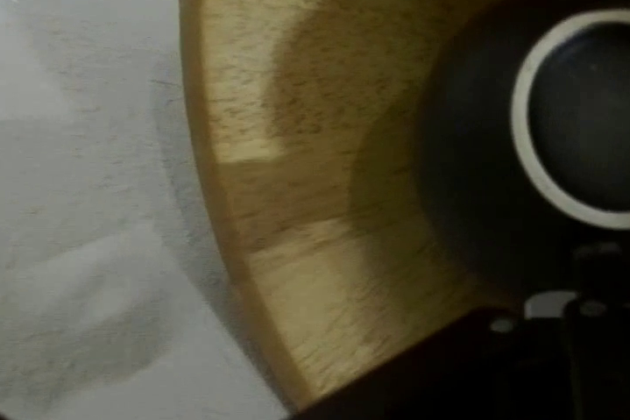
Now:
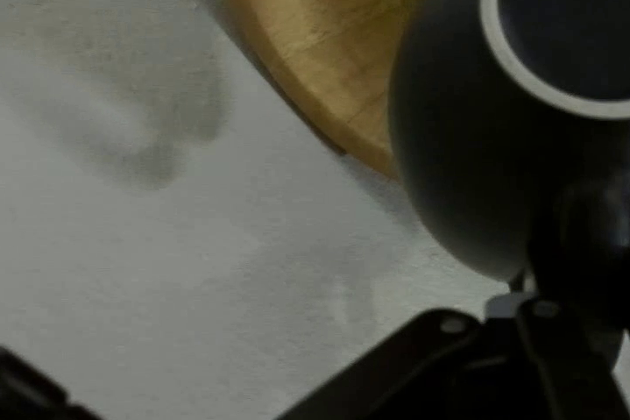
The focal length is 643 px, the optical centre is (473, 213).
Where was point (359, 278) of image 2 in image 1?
out of view
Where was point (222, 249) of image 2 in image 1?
out of view
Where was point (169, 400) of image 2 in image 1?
out of view
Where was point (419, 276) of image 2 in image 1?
out of view
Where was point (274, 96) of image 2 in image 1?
out of view
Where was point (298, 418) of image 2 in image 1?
on the gripper
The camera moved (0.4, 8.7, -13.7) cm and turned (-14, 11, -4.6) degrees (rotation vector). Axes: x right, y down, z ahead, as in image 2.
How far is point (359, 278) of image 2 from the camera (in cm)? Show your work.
Match in image 1: out of view, so can't triangulate
Depth by eye ~ 37.6 cm
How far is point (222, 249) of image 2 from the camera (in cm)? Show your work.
Match in image 1: out of view, so can't triangulate
Depth by eye ~ 35.5 cm
